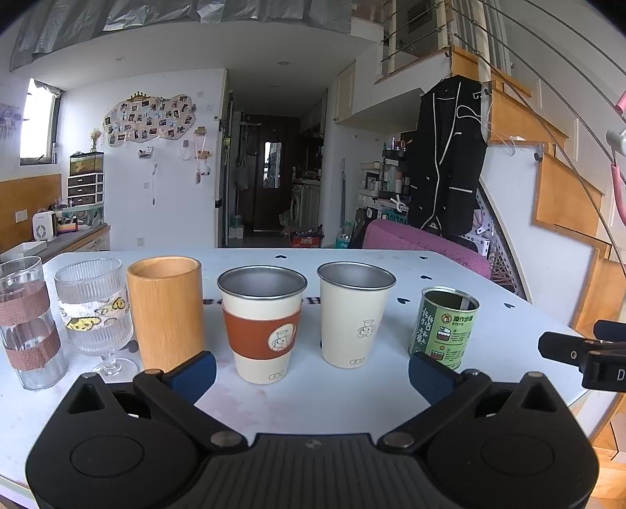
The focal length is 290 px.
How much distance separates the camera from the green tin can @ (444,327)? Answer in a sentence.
The estimated depth of the green tin can @ (444,327) from the camera is 0.30 m.
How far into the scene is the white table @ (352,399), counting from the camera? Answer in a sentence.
Seen from the camera, the white table @ (352,399) lies at a depth of 0.28 m.
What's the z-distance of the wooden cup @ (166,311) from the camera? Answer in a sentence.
The distance from the camera to the wooden cup @ (166,311) is 0.23 m.
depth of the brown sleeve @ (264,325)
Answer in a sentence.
The brown sleeve @ (264,325) has a depth from the camera of 0.25 m.
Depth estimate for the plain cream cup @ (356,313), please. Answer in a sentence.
In camera coordinates, the plain cream cup @ (356,313) has a depth of 0.29 m.
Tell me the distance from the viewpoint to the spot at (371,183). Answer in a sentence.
The depth of the spot at (371,183) is 2.10 m.
